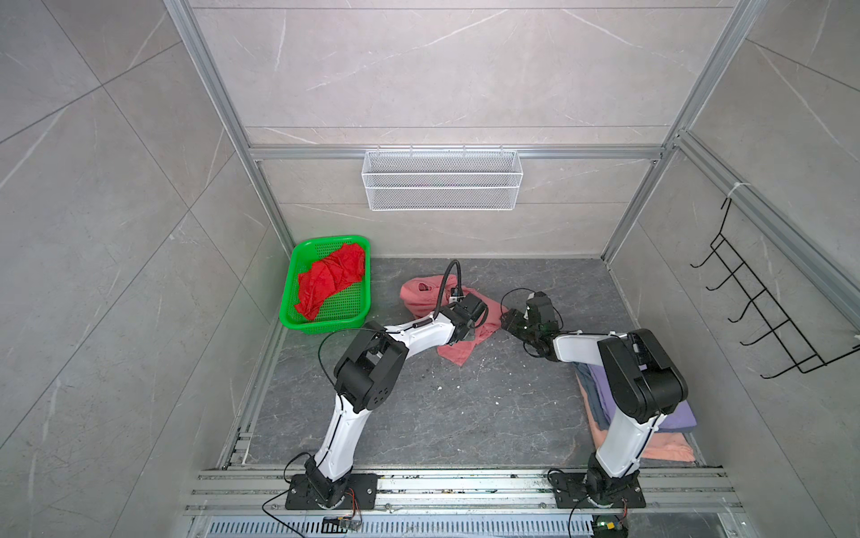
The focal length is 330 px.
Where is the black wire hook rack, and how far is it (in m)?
(759, 298), 0.696 m
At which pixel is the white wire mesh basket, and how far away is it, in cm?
(402, 184), 89.8 cm
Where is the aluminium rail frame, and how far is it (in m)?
(453, 496), 0.753 m
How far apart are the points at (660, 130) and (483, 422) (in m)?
0.93
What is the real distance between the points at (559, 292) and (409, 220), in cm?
58.1
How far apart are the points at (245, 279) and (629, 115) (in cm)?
116.4
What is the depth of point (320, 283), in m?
1.06
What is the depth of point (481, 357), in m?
0.97
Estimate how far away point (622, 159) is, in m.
0.97
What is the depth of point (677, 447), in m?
0.80
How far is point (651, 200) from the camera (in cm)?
104.1
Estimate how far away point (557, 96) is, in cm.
83.2
